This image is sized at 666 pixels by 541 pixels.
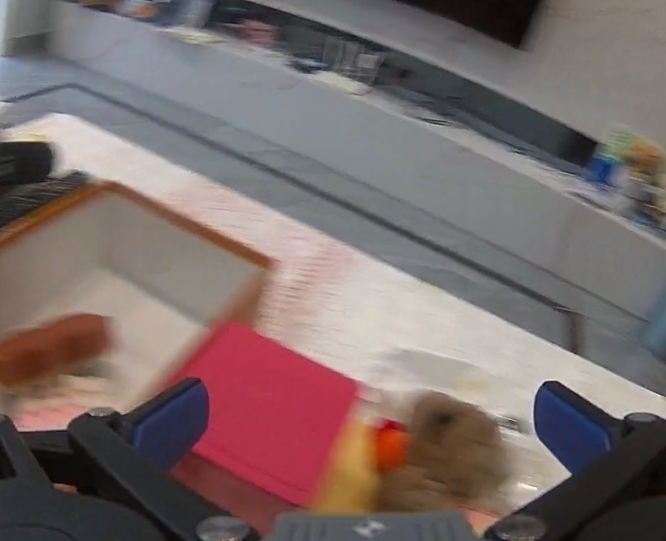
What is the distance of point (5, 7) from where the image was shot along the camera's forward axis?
80.97 inches

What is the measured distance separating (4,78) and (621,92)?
2794 millimetres

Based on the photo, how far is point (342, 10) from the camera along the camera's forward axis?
193.1cm

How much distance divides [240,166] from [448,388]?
4.811 feet

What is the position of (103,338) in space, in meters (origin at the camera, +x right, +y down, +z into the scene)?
(-0.205, 0.060, 0.415)

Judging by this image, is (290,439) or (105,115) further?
(105,115)

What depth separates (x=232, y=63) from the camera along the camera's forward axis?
1.969 m

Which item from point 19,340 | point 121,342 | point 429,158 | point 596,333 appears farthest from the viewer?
point 429,158

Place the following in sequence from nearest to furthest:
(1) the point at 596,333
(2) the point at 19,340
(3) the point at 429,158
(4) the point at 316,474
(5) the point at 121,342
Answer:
(4) the point at 316,474, (2) the point at 19,340, (5) the point at 121,342, (1) the point at 596,333, (3) the point at 429,158

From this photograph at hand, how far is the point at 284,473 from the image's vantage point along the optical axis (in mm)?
293

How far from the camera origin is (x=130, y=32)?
2096 millimetres

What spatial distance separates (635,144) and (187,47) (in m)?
1.921

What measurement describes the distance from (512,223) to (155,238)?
5.108 feet

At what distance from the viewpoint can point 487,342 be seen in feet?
2.147

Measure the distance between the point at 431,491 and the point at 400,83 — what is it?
1.889 m

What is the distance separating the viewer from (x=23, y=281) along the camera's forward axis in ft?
1.406

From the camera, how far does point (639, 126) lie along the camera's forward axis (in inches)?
65.58

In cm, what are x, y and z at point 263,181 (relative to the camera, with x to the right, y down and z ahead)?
(-24.8, -31.5, 176.8)

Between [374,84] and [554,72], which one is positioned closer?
[554,72]

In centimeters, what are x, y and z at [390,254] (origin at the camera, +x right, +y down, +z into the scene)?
(18.5, -5.2, 161.6)

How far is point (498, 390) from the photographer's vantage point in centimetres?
58.1

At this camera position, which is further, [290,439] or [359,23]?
[359,23]

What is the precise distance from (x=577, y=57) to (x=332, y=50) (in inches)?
39.62
